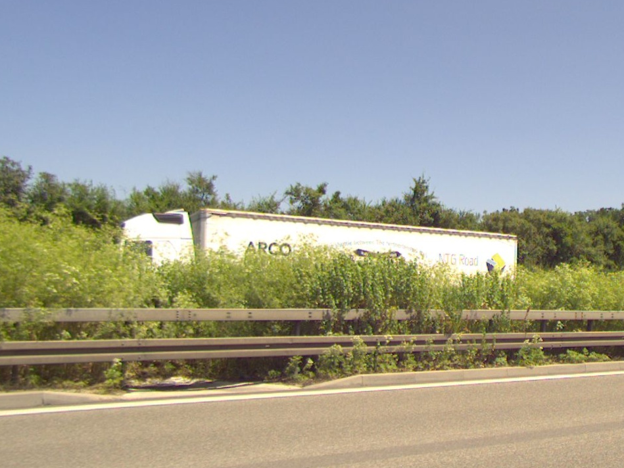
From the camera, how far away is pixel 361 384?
33.0 ft

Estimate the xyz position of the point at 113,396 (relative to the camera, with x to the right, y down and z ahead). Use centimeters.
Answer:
(-262, 213, 919)

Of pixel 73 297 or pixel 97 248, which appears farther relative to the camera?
pixel 97 248

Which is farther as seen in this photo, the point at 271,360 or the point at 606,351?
the point at 606,351

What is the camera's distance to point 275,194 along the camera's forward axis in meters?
39.4

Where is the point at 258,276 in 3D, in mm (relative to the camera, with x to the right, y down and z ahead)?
(-818, 654, 10603)

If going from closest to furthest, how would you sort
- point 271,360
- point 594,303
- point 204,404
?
point 204,404, point 271,360, point 594,303

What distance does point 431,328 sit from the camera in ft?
38.6

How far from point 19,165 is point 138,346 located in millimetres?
27071

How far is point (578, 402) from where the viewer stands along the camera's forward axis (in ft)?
27.1

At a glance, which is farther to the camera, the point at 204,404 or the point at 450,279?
the point at 450,279

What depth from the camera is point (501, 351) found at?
12.3 metres

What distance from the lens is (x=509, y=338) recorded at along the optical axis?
39.7 feet

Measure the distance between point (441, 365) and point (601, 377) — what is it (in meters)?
2.84

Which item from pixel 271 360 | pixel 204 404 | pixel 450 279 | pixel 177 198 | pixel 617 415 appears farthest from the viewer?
pixel 177 198

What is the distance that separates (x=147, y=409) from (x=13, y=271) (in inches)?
114

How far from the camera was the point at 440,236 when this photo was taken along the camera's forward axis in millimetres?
26790

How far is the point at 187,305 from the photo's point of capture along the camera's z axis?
1026cm

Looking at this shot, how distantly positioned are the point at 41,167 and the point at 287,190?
12218 millimetres

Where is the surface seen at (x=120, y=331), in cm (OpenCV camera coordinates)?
(-275, 140, 1007)

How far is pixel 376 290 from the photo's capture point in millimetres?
11231

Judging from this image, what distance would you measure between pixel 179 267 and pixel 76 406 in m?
3.35

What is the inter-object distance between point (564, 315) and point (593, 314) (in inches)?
37.6
